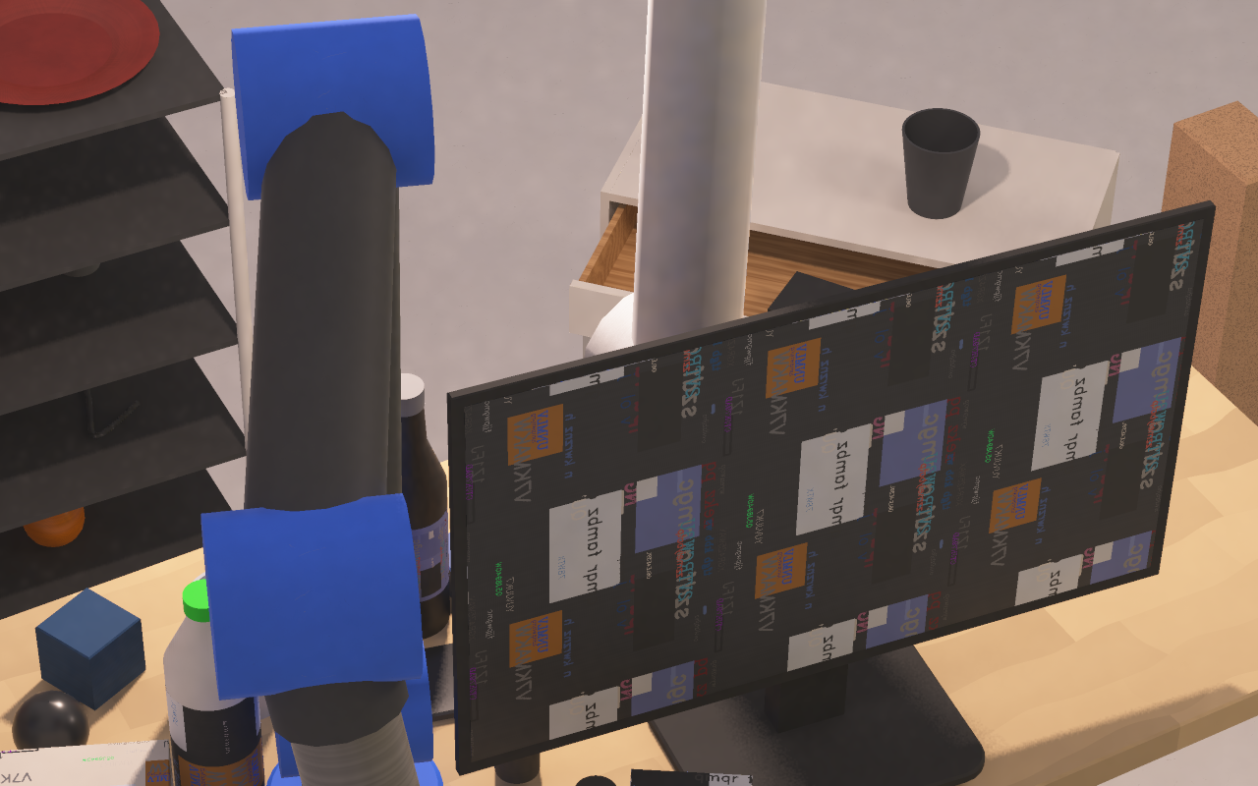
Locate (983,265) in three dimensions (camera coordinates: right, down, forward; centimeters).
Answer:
(24.1, -8.7, 236.2)

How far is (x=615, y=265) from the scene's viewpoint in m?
3.999

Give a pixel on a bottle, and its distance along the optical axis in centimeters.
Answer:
(198,713), 244.9 centimeters

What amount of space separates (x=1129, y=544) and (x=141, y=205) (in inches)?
53.32

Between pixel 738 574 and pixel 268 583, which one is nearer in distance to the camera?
pixel 268 583

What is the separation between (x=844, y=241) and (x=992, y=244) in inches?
6.53

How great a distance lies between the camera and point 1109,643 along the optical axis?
2.689 metres

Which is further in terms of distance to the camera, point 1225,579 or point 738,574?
point 1225,579

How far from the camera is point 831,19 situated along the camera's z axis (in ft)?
16.429

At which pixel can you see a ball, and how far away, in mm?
(50, 721), 2534 mm

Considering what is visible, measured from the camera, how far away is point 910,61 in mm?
4929

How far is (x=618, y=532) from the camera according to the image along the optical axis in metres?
2.380

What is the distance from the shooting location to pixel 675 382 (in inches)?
91.10

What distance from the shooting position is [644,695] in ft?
8.181

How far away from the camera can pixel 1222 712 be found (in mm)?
2642

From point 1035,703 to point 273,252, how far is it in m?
0.932

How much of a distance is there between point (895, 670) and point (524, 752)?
32.8 cm

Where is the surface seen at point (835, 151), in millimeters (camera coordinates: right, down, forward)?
(241, -281, 4041)

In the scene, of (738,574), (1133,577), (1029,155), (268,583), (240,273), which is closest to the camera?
(268,583)
